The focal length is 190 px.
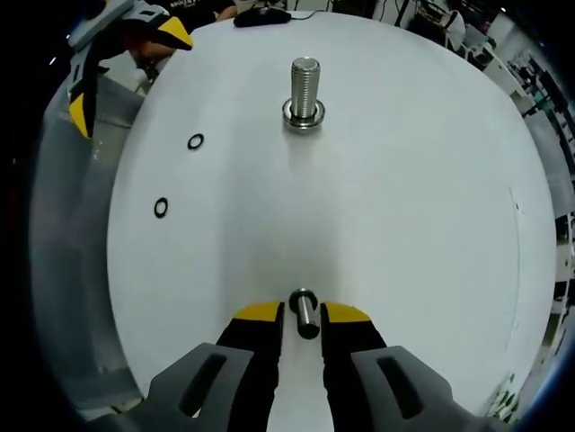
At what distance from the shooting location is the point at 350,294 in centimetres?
12.9

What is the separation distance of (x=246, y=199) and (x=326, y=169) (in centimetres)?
6.7

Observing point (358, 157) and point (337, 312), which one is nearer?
point (337, 312)

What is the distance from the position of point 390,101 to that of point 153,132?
0.897 ft

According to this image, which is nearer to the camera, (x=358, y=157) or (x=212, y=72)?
(x=358, y=157)

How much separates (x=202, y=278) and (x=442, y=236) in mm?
210

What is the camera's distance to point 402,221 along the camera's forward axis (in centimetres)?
13.9

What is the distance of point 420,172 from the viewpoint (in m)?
0.15

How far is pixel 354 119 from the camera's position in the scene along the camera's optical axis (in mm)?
157

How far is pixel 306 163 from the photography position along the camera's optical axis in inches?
5.81

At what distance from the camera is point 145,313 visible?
0.12 m

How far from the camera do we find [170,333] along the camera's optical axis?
0.398 feet

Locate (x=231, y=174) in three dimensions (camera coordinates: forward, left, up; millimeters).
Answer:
(146, 51, 38)

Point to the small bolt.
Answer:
(305, 312)

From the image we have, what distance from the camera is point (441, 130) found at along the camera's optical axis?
0.16 m

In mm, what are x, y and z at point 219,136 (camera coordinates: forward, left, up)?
(153, 68, 77)

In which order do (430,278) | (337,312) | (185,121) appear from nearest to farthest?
(337,312), (430,278), (185,121)

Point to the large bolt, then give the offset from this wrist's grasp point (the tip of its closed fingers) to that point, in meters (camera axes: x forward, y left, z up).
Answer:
(305, 90), offset (-0.017, -0.003, 0.150)

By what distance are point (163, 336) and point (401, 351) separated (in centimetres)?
18.3
